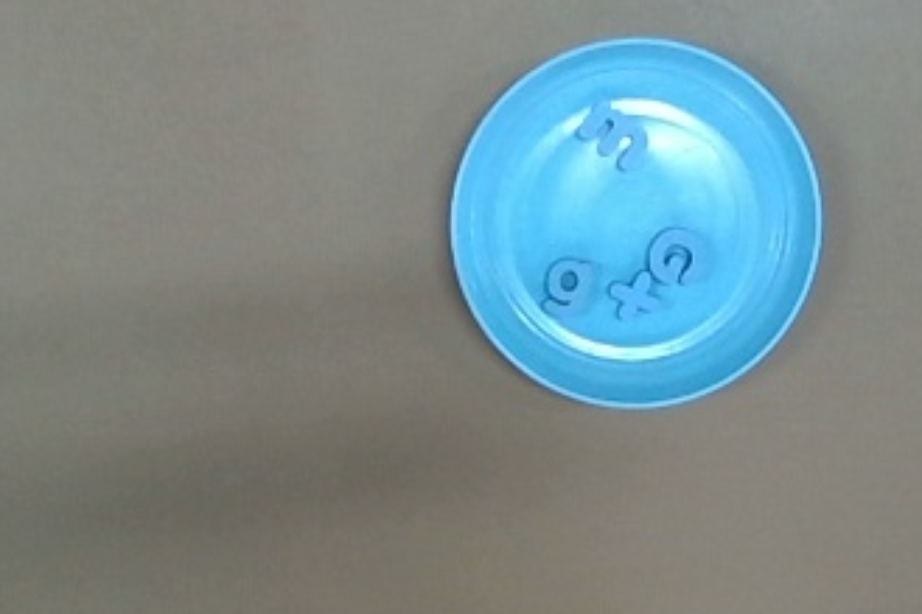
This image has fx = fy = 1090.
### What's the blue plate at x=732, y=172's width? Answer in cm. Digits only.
19.9

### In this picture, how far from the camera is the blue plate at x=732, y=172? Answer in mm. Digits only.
593

